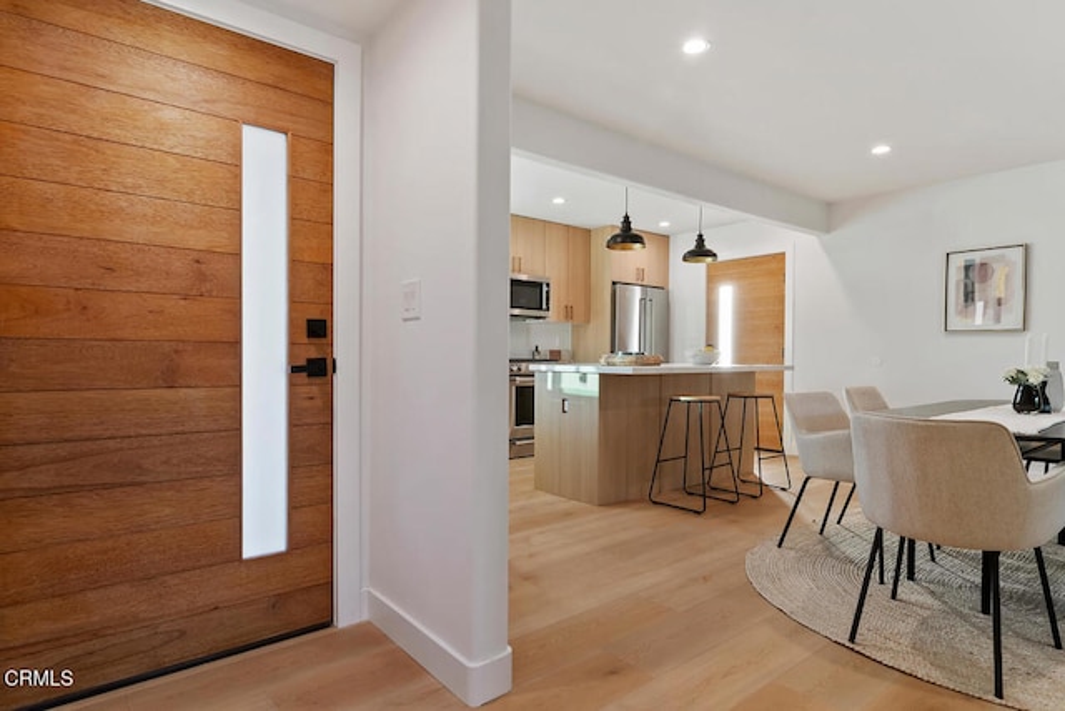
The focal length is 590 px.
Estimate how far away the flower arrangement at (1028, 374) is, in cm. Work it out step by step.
Endpoints: (1002, 377), (1048, 375)
Actual size ≈ 22.0 cm
Size in pixels = √((1048 - 1002)² + (377 - 375)²) = 46 px
Depth = focal length · actual size / size in pixels = 590 · 22.0 / 46 = 282.2 cm
